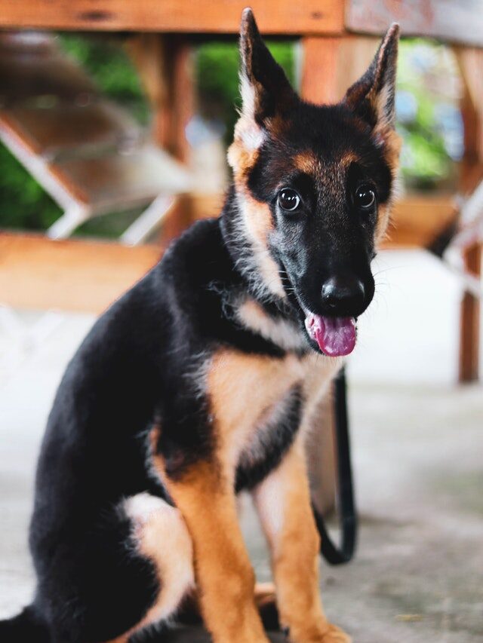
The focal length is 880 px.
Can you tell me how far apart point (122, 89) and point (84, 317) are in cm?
384

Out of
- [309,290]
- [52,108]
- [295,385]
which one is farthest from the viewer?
[52,108]

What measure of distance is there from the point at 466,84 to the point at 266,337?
329 centimetres

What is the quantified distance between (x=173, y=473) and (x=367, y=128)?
3.31ft

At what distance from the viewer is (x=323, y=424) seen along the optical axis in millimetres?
3400

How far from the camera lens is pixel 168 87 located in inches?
232

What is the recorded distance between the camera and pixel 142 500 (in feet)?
7.48

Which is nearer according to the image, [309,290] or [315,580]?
[309,290]

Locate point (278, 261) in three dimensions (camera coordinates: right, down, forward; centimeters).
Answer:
(9, -15, 223)

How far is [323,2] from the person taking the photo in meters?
2.96

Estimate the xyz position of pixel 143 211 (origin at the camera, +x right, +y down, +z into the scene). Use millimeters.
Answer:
(-1127, -1271, 10156)

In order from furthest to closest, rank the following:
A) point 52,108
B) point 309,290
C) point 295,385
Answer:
point 52,108
point 295,385
point 309,290

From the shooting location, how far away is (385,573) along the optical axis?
2967mm

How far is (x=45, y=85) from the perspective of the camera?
5.20 metres

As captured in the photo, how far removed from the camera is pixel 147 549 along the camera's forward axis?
218 cm

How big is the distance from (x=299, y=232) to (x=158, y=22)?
1.48 metres

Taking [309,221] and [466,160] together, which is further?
[466,160]

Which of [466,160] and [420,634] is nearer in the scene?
[420,634]

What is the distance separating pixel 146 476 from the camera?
92.4 inches

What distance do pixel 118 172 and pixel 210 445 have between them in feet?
10.5

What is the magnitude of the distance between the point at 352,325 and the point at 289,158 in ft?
1.43

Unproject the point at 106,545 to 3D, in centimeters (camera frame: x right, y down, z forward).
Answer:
(-34, 56, 220)

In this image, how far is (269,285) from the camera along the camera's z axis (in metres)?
2.33
